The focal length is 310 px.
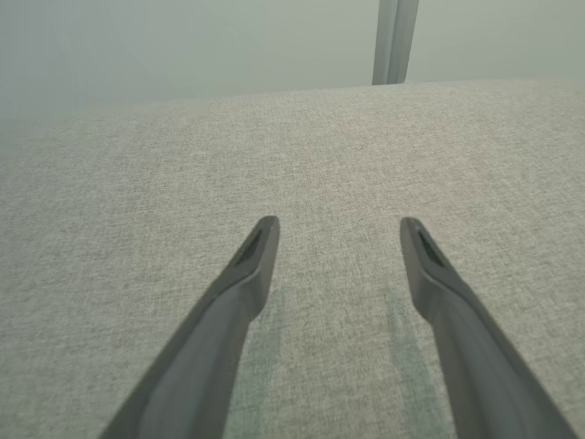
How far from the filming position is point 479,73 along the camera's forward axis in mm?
585

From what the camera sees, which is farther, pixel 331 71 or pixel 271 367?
pixel 331 71

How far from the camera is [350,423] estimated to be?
0.316ft

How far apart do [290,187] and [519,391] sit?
141 millimetres

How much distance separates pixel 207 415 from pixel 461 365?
0.054m

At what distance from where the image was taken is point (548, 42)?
54.3 cm

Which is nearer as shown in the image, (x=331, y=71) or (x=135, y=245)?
(x=135, y=245)

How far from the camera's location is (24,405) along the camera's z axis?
0.360ft

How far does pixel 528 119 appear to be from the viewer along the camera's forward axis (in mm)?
215

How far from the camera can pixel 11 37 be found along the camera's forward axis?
0.482m

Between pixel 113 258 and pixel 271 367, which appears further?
pixel 113 258

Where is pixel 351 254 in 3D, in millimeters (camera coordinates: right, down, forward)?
(28, 16, 139)

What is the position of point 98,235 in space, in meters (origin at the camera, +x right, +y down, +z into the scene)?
(-0.097, 0.008, 0.162)

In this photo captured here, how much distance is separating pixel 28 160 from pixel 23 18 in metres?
0.422

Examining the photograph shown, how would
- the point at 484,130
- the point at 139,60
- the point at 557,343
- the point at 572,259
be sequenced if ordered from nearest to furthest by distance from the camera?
1. the point at 557,343
2. the point at 572,259
3. the point at 484,130
4. the point at 139,60

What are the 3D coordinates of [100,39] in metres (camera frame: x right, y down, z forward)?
(-0.305, -0.287, 0.496)

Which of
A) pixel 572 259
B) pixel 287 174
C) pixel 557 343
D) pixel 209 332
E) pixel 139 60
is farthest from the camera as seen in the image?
pixel 139 60

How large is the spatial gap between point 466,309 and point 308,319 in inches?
2.61

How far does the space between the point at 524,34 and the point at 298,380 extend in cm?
75.8

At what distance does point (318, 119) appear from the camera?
235 mm

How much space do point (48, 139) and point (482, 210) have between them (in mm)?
310

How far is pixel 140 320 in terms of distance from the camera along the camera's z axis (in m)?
0.127

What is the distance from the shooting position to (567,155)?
0.582 feet
